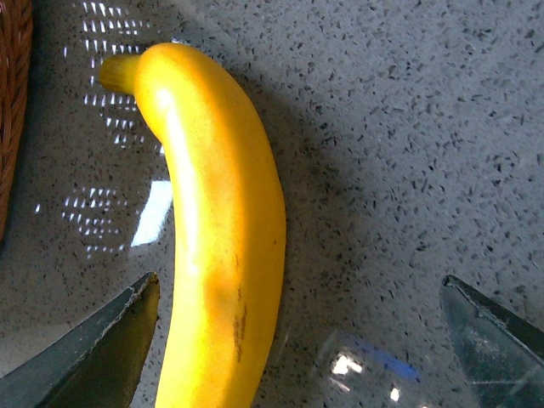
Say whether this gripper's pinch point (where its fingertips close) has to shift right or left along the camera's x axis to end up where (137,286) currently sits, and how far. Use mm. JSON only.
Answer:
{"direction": "left", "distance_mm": 43}

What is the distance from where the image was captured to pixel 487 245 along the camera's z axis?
113 mm

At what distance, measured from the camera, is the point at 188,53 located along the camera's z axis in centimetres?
11.9

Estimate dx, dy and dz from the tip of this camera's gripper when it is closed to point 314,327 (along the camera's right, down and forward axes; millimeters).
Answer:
(10, 26, 37)

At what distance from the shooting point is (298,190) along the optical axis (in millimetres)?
135

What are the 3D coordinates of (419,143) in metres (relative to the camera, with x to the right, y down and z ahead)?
(0.051, -0.023, 0.118)

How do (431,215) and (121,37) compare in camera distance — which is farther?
(121,37)

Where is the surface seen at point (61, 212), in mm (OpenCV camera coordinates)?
(-114, 2, 182)

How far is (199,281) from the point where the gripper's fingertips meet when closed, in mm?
34

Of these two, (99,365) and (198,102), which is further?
(198,102)

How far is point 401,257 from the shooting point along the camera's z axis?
0.123m

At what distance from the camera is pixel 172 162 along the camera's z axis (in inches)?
4.63

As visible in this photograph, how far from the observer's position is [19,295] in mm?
200

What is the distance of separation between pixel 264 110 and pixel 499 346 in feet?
0.356

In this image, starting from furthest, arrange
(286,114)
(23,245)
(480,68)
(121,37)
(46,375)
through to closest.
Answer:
(23,245)
(121,37)
(286,114)
(480,68)
(46,375)

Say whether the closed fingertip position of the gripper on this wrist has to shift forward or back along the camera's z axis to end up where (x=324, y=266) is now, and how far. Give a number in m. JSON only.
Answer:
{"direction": "forward", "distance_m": 0.033}

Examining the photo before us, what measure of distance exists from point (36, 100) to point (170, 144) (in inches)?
4.57

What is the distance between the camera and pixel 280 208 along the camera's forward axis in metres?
0.125

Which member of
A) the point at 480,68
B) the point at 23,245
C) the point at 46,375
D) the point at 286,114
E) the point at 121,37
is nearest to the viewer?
the point at 46,375

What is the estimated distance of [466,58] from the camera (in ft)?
0.360

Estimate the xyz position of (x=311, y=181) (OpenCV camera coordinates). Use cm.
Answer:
(1.5, -1.0, 13.2)

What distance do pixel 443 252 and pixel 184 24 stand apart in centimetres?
13.9

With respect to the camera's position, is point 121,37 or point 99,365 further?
point 121,37

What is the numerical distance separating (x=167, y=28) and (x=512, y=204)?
0.497ft

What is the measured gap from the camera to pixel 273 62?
133 millimetres

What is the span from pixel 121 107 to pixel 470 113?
147mm

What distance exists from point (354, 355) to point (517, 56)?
117 mm
